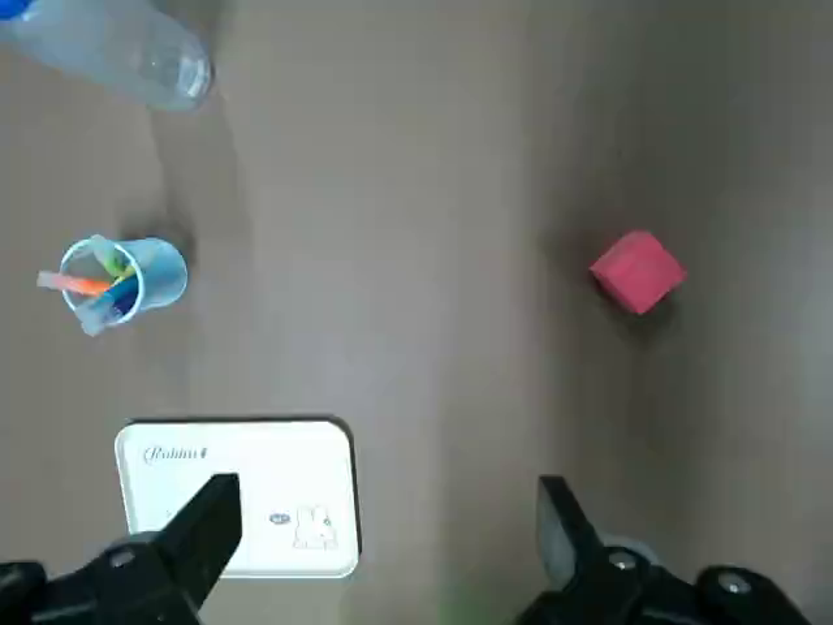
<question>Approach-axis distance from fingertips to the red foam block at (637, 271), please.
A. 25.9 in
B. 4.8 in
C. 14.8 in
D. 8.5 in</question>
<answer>C</answer>
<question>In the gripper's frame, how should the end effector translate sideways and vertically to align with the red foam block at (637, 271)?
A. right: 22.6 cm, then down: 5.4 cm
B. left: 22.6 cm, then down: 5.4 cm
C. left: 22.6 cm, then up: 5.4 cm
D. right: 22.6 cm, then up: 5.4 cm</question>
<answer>D</answer>
